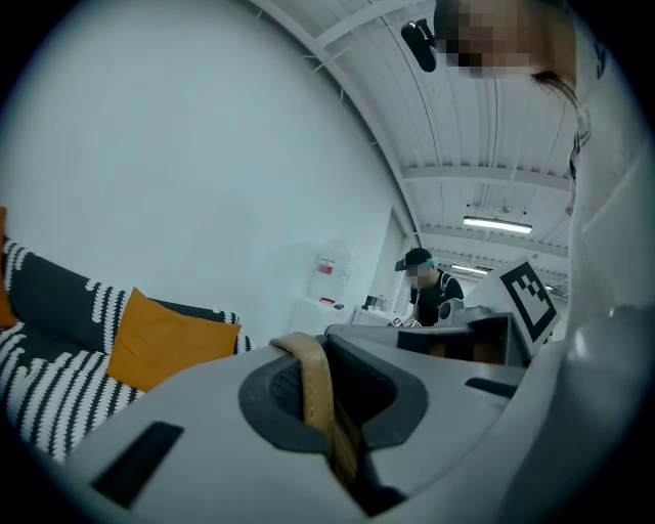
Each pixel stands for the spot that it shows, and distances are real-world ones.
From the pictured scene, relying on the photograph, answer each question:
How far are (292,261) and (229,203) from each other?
1.960 ft

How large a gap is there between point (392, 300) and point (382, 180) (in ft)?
9.191

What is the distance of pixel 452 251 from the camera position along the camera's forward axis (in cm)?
445.2

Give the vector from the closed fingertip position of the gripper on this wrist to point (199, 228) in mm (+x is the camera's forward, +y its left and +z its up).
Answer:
(568, 692, 227)

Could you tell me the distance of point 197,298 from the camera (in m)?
0.705

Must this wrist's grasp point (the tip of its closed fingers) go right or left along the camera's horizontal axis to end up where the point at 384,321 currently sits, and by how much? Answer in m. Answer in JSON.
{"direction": "right", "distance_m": 0.703}

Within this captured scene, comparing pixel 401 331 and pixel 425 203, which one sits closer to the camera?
pixel 401 331

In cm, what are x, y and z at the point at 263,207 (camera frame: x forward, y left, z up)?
(93.7, 41.7, 35.3)

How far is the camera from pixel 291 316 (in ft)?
4.007

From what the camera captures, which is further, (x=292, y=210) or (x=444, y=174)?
(x=444, y=174)

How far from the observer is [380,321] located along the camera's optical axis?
1.837 meters

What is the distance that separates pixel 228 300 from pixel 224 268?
201 mm

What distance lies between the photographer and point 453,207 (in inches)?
101.46

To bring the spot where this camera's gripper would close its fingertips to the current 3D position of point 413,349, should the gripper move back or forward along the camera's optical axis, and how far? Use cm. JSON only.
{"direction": "back", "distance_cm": 2.2}

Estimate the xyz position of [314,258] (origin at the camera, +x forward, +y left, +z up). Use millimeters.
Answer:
(1347, 113, 25)

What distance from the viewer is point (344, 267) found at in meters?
1.170

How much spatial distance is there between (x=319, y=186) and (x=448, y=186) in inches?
96.09

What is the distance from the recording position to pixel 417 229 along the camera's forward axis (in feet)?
12.324

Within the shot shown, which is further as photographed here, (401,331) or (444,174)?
(444,174)

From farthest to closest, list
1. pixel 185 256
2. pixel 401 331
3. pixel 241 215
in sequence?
1. pixel 241 215
2. pixel 185 256
3. pixel 401 331

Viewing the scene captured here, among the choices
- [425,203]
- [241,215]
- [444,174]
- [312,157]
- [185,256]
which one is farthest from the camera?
[425,203]

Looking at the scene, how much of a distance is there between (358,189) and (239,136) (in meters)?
1.335

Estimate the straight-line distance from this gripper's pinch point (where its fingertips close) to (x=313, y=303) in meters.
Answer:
1.047

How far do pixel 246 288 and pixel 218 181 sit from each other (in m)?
0.664

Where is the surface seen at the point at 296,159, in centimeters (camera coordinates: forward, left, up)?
(104.2, 23.8, 77.9)

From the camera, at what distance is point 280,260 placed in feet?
3.603

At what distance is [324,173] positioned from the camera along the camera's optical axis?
1.278m
